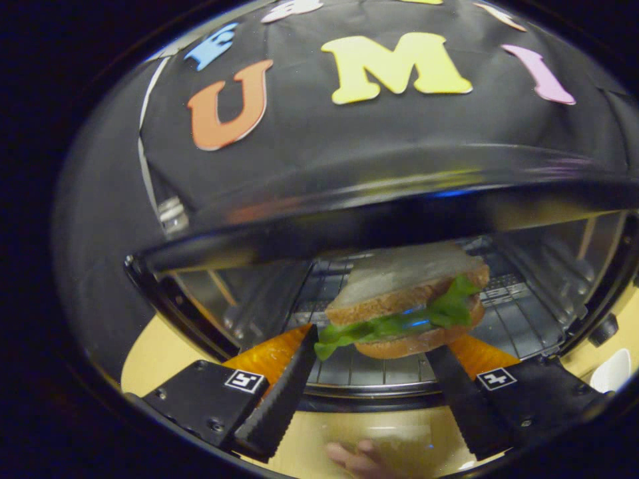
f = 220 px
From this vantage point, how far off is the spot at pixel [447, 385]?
approx. 7.0 cm
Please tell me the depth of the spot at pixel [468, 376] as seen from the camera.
approx. 5.7 cm
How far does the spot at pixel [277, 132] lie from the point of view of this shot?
approx. 45.8 cm
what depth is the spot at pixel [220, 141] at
approx. 49.6 cm
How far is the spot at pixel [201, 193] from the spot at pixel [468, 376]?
approx. 70.5 cm
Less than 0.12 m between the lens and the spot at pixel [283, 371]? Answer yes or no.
yes
